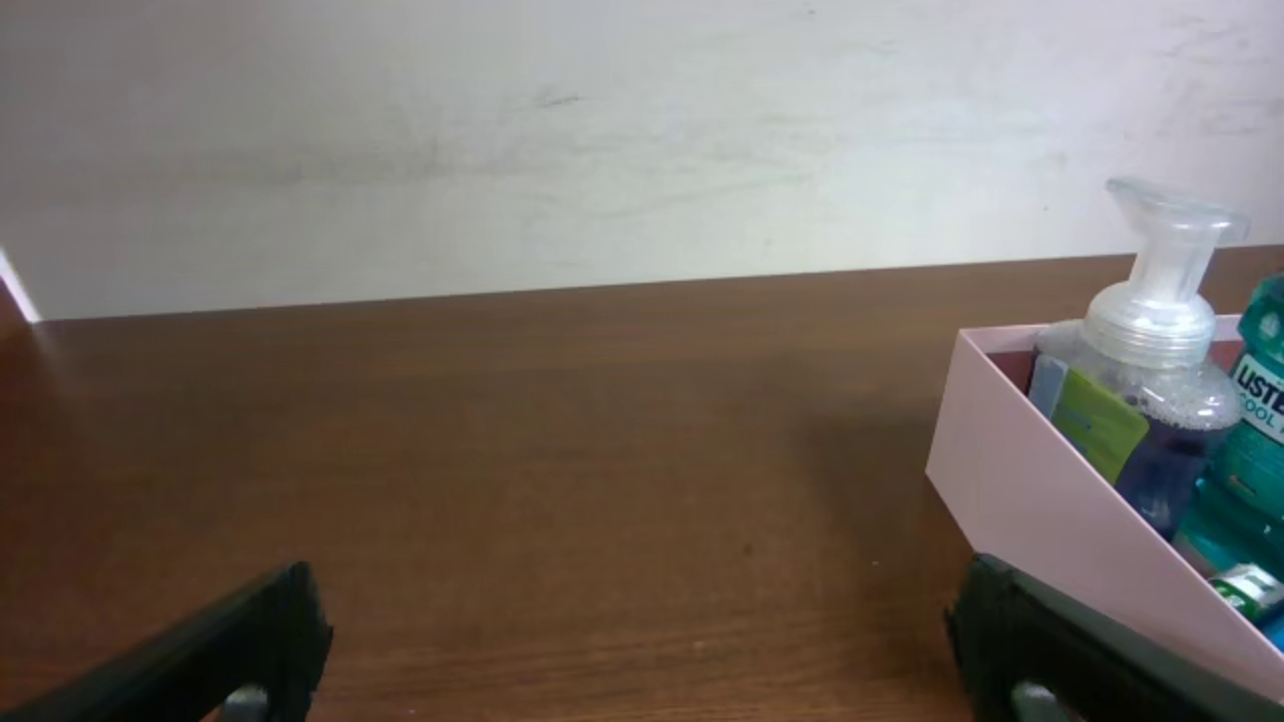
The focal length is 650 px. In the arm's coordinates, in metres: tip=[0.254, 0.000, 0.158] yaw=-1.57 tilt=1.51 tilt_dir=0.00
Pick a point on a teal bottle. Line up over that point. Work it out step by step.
Teal bottle: pixel (1232, 530)
Where the gripper would land: below the picture
Gap right in the picture ≈ 0.261 m
Gap up in the picture ≈ 0.149 m
Picture right, in the arm's axes = (cos(yaw), sin(yaw)) = (cos(-1.57), sin(-1.57)) = (0.001, -1.000)
Picture up, in the arm's axes = (-sin(yaw), cos(yaw)) = (1.000, 0.001)
Move = gap right · picture right + gap up · picture up = 0.261 · (0.001, -1.000) + 0.149 · (1.000, 0.001) = (0.149, -0.261) m
Goal = tip + move = (0.254, 0.000) + (0.149, -0.261) = (0.403, -0.261) m
Length of the move = √(0.149² + (-0.261)²) = 0.301 m
Lined up before moving (within 0.02 m)? 0.301 ≥ 0.02, so no
